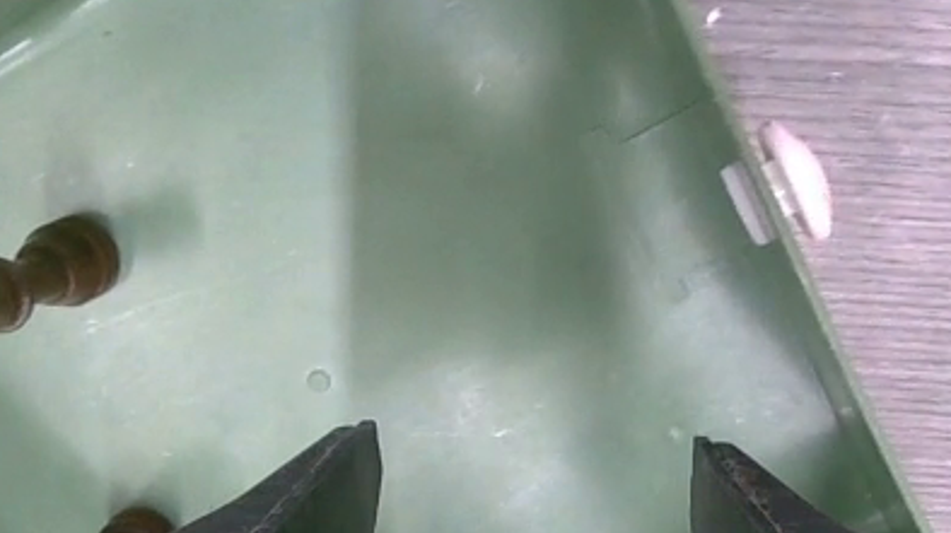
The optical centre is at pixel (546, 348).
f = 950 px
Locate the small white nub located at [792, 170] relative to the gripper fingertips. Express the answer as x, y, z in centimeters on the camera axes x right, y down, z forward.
5.2, -5.4, 3.9
